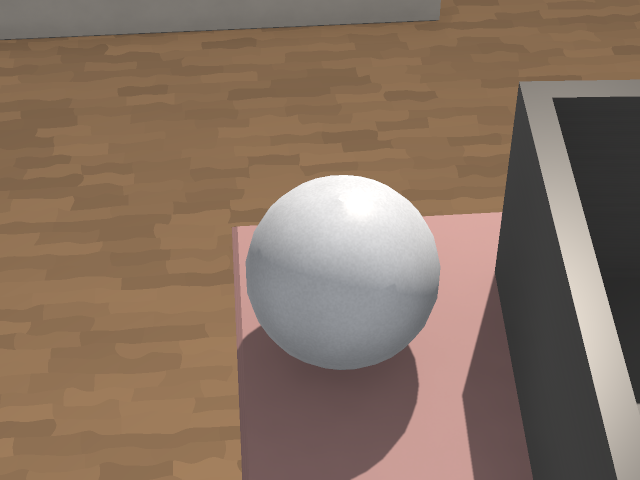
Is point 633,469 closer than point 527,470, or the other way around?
point 633,469

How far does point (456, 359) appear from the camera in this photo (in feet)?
1.235

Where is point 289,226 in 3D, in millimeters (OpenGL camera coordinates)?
(-8, 4, -344)

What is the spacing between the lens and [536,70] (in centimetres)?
186.9

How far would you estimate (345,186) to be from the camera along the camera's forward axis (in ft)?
1.146

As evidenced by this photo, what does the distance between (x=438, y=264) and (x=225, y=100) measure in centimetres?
148.1

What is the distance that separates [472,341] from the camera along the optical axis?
0.382 m

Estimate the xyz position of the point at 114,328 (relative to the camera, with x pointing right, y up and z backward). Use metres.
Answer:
(-0.243, -0.105, -1.474)

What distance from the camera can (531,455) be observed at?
0.345 meters

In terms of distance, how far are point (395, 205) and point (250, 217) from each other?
1278 mm

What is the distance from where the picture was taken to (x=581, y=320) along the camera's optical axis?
0.284 m

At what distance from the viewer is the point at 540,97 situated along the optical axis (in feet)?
1.144

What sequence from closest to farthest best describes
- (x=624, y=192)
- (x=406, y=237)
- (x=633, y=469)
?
(x=633, y=469), (x=406, y=237), (x=624, y=192)

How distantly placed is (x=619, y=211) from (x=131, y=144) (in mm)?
1409

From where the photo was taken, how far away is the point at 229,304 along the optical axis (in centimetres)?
150.3

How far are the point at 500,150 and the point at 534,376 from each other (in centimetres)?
140.9

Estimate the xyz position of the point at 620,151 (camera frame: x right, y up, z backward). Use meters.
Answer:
(0.087, 0.026, -0.362)

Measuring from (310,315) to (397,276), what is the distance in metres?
0.026

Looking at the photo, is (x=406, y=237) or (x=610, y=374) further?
(x=406, y=237)

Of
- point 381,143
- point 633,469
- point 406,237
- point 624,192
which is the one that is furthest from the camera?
point 381,143

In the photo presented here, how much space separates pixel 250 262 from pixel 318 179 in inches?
1.22

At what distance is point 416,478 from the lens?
0.344 m
